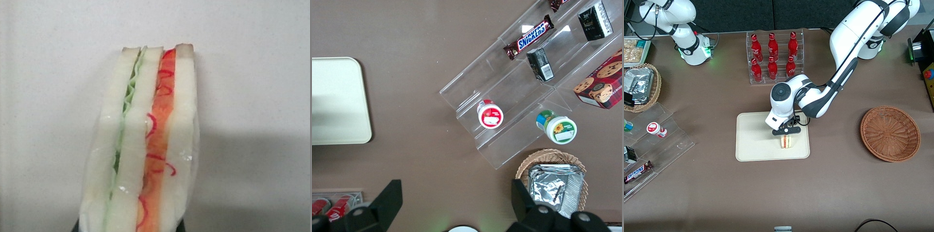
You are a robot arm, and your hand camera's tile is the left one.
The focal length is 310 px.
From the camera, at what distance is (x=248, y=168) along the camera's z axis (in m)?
0.215

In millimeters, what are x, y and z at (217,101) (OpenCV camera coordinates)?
(43, -10, 211)

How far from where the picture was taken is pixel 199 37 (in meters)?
0.207

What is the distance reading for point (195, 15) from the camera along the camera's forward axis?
8.11 inches

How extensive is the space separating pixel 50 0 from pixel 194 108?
125mm

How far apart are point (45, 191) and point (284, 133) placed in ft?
0.571

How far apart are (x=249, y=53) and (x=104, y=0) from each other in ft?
0.335

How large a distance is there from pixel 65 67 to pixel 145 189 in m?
0.115

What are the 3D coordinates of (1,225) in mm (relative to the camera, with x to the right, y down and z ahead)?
(-114, 81, 225)

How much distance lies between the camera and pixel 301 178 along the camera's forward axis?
0.702 feet

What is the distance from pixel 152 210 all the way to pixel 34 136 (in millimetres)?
123

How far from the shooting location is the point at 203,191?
0.712ft

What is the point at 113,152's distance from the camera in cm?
15.2

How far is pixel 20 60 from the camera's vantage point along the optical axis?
8.42 inches

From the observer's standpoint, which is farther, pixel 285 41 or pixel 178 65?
pixel 285 41

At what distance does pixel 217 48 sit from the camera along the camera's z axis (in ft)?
0.681

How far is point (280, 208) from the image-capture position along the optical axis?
0.710ft

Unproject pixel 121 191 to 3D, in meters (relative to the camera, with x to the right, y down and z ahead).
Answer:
(-0.015, 0.034, 0.138)

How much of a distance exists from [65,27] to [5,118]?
0.250ft

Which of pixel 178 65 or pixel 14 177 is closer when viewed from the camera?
pixel 178 65
